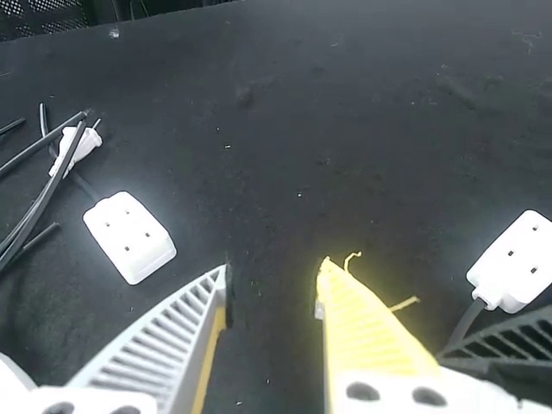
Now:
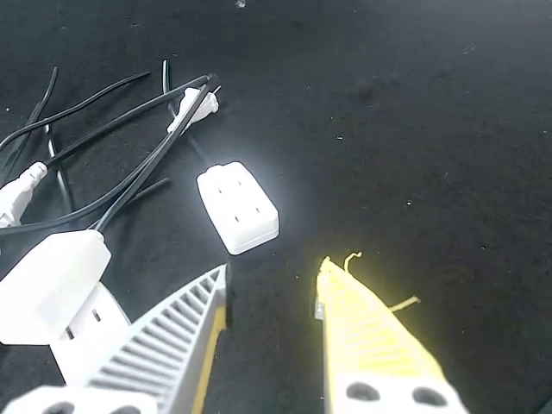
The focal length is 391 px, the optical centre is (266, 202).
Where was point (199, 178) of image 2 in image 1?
[85, 215]
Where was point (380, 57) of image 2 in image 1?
[257, 62]
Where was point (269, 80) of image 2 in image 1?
[152, 104]
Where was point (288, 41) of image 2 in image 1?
[166, 62]
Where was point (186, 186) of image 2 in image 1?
[77, 227]
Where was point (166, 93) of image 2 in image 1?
[44, 137]
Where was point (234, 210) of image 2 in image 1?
[124, 240]
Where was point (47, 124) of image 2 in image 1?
out of view
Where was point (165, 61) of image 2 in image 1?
[41, 104]
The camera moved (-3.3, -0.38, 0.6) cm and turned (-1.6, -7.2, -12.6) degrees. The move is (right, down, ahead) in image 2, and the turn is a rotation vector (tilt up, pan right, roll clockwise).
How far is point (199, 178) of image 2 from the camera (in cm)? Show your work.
In image 1: (85, 215)
Lens distortion: small
Corrected for the turn = (85, 215) rotated by (1.6, 7.2, 12.6) degrees = (144, 171)
Shift in x = 144 - 199 = -55 px
Pixels from centre = 144 - 266 = -122 px
Depth = (focal length * move right - pixels from centre * move ahead) / shift = (391 * (-3.3) - (-122) * 0.6) / (-55) = (-1290.3 - (-73.2)) / (-55) = -1217.1 / (-55) = 22.1 cm
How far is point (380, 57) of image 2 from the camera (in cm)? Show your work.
In image 1: (257, 62)
Lens distortion: small
Corrected for the turn = (257, 62) rotated by (1.6, 7.2, 12.6) degrees = (339, 55)
Shift in x = 339 - 380 = -41 px
Pixels from centre = 339 - 266 = 73 px
Depth = (focal length * move right - pixels from centre * move ahead) / shift = (391 * (-3.3) - 73 * 0.6) / (-41) = (-1290.3 - 43.8) / (-41) = -1334.1 / (-41) = 32.5 cm
